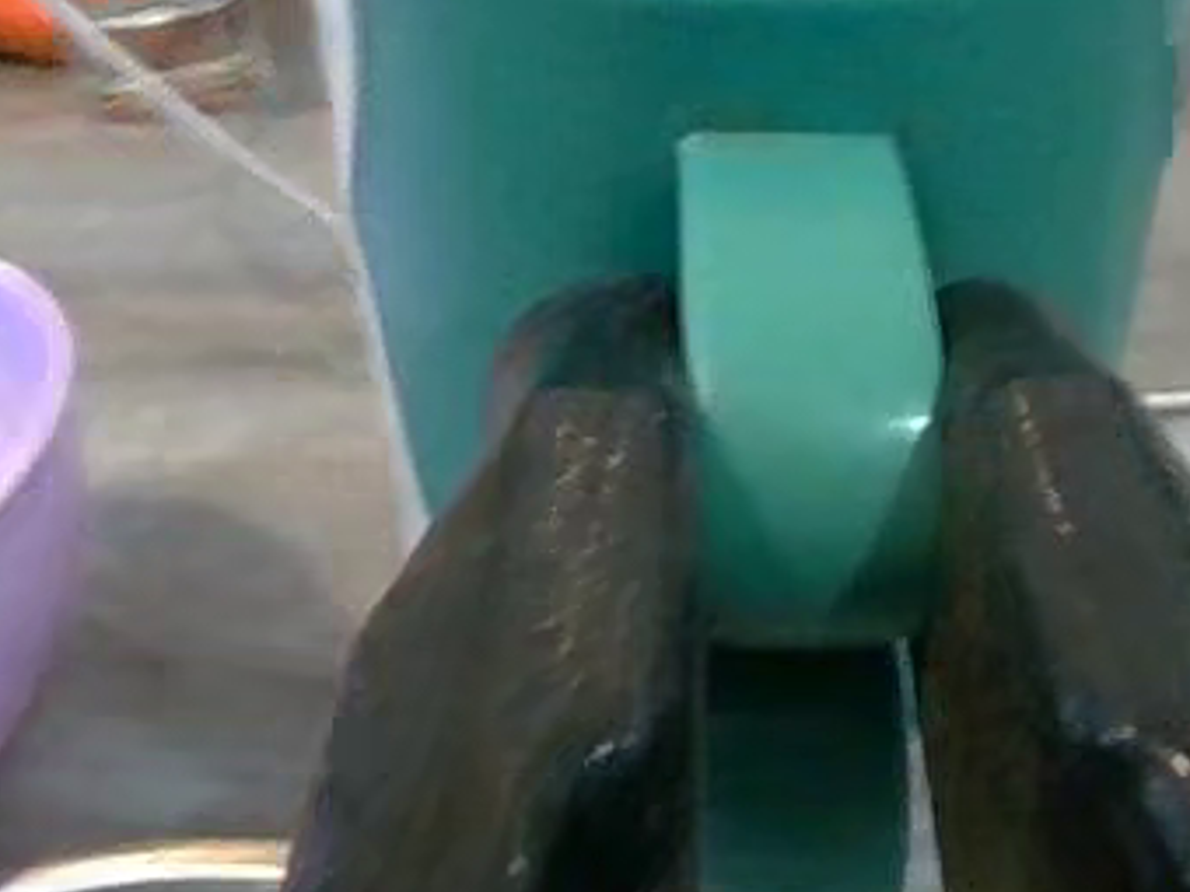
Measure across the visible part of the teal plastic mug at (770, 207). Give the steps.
Physical size ≈ 7.0 cm
Opposite edges: (353, 133), (1139, 273)
Size in the image = √((1139 - 353)² + (273 - 133)²) = 798 px
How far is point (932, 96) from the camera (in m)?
0.097
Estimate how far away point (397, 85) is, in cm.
10.9
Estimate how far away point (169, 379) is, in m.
0.312
